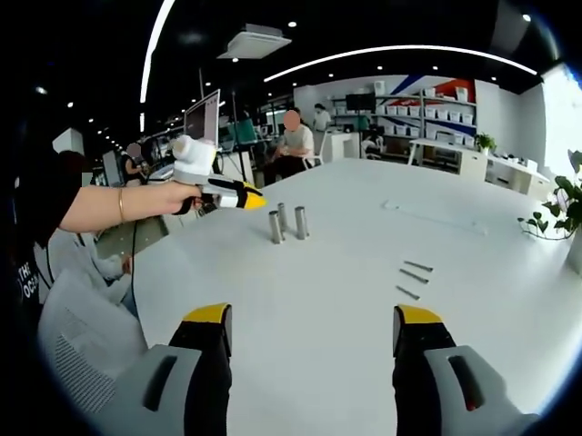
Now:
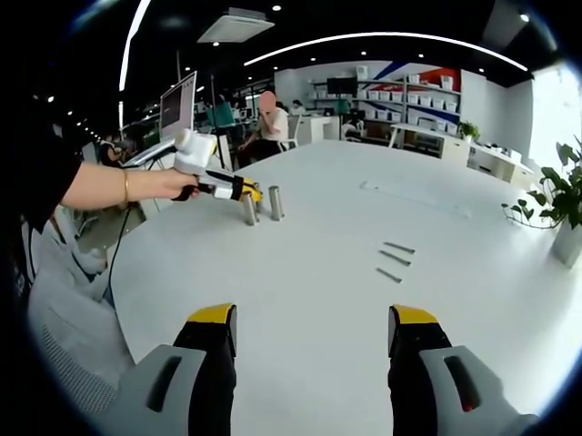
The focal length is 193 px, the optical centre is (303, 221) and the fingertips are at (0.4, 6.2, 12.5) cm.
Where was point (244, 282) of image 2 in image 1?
[264, 297]
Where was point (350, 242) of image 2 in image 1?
[371, 262]
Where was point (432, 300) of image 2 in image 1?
[449, 316]
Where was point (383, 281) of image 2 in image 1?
[402, 298]
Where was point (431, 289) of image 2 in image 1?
[447, 305]
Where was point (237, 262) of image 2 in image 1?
[262, 278]
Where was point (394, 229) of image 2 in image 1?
[412, 248]
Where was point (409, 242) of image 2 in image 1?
[427, 260]
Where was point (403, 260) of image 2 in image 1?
[421, 278]
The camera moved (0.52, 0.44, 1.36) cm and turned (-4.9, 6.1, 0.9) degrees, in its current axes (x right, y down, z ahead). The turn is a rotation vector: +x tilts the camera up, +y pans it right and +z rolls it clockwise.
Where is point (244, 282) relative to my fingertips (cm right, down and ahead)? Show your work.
Same point in image 1: (264, 297)
Lens distortion: small
Without the rotation = (264, 297) rotated by (4.9, -6.1, -0.9) degrees = (245, 281)
Disparity in x = 245 − 244 = 1 px, too small to triangulate
Depth by eye ≈ 24.2 cm
Right of the camera ≈ -7.9 cm
Down from the camera ≈ 8.2 cm
From the fingertips = (right, down, depth) − fingertips = (-7.9, 8.2, 24.2) − (0.4, 6.2, 12.5) = (-8.3, 2.0, 11.7) cm
If I closed now, would that point be between the fingertips? no
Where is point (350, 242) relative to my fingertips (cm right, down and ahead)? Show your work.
Same point in image 1: (371, 262)
Lens distortion: small
Without the rotation = (371, 262) rotated by (4.9, -6.1, -0.9) degrees = (348, 243)
Disparity in x = 348 − 350 = -2 px, too small to triangulate
Depth by eye ≈ 29.9 cm
Right of the camera ≈ 7.5 cm
Down from the camera ≈ 3.4 cm
From the fingertips = (right, down, depth) − fingertips = (7.5, 3.4, 29.9) − (0.4, 6.2, 12.5) = (7.1, -2.8, 17.4) cm
If I closed now, would that point be between the fingertips? no
